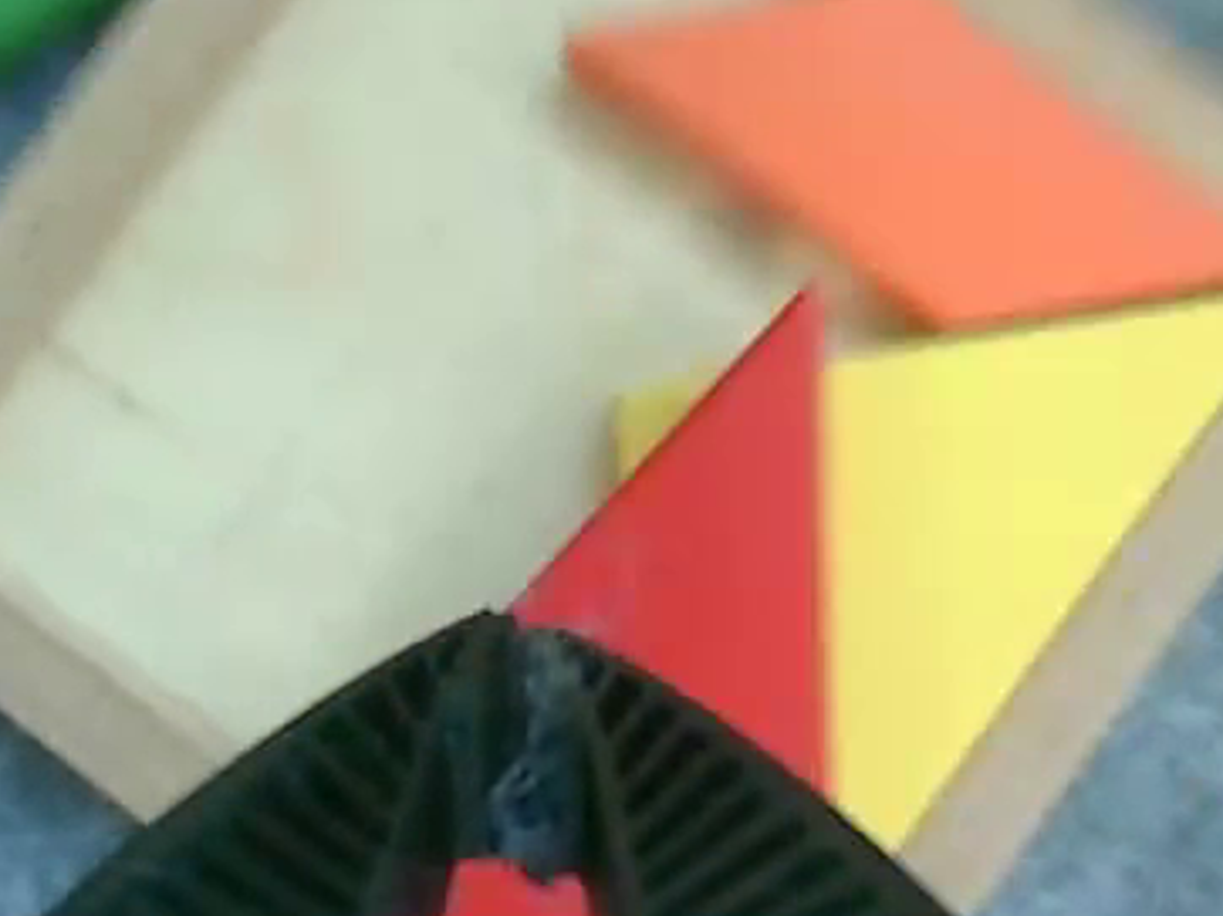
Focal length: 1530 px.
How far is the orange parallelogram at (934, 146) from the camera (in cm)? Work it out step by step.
Actual size ≈ 3.3 cm
Edges: (847, 270), (1005, 46)
Size in pixels = sqrt((1005 - 847)^2 + (270 - 46)^2) = 274 px
Distance from the camera = focal length * actual size / size in pixels = 1530 * 3.3 / 274 = 18.4 cm
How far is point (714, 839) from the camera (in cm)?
9.9
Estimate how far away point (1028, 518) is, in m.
0.17
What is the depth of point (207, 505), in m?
0.18
